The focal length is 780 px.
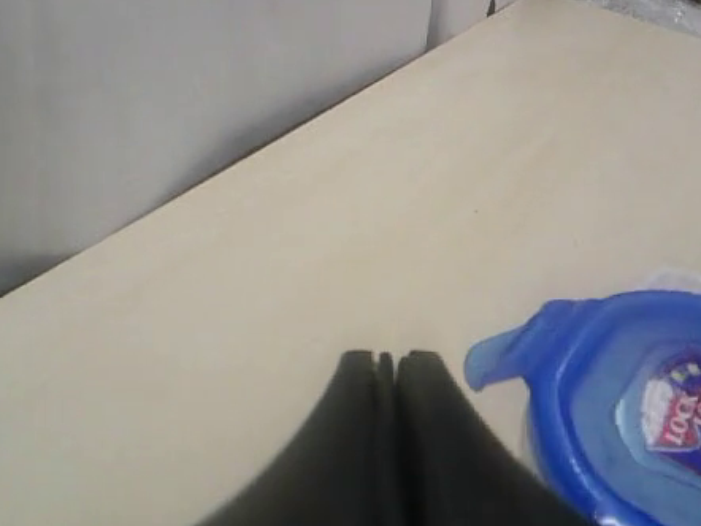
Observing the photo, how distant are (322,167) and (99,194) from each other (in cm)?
16.7

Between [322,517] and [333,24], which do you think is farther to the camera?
[333,24]

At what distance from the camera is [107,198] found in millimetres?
482

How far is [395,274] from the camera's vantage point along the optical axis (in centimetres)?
48.3

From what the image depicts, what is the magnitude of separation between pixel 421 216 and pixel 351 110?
0.530 ft

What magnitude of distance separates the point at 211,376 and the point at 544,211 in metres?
0.276

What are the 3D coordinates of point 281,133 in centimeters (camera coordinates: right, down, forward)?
(-5.5, -10.3, 62.6)

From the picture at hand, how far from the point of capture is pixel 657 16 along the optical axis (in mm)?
1425

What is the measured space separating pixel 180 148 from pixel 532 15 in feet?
1.759

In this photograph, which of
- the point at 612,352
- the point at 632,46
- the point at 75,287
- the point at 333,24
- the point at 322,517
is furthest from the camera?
the point at 632,46

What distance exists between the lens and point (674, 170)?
24.51 inches

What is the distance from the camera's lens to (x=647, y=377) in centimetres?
16.8

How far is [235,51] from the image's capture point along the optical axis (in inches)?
20.99

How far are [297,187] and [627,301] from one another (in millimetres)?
386

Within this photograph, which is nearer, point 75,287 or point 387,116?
point 75,287

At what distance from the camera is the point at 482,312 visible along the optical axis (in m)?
0.459

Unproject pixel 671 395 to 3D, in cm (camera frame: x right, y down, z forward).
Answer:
(6.8, 2.8, 16.4)

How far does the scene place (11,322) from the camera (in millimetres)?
426

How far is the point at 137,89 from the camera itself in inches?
18.43

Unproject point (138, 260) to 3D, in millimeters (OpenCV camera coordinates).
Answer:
(-125, -2, 476)

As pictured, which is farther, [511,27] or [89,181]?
[511,27]

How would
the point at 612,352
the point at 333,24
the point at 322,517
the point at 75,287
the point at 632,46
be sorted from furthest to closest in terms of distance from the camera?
the point at 632,46, the point at 333,24, the point at 75,287, the point at 612,352, the point at 322,517

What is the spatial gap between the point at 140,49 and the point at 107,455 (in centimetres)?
23.0
